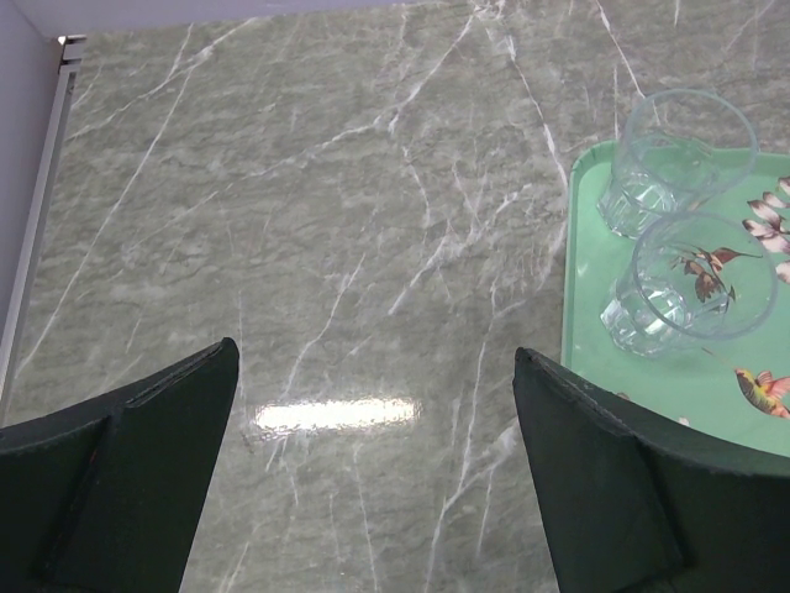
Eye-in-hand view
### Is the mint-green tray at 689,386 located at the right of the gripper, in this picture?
Yes.

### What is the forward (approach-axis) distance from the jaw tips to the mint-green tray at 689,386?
3.8 inches.

